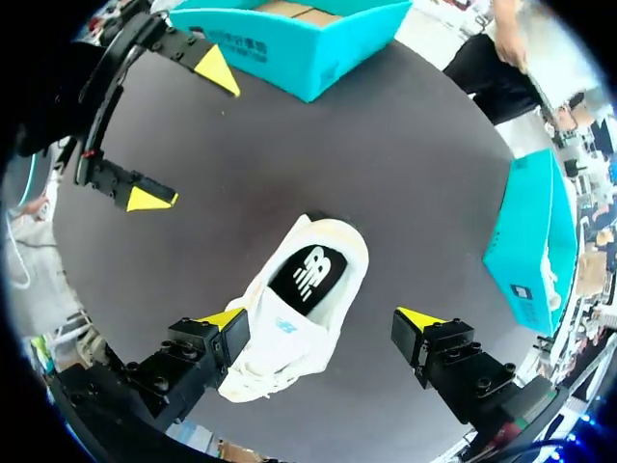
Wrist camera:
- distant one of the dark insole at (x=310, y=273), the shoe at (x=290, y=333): The dark insole
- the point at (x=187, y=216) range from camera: 10 inches
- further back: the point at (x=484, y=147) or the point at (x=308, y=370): The point at (x=484, y=147)
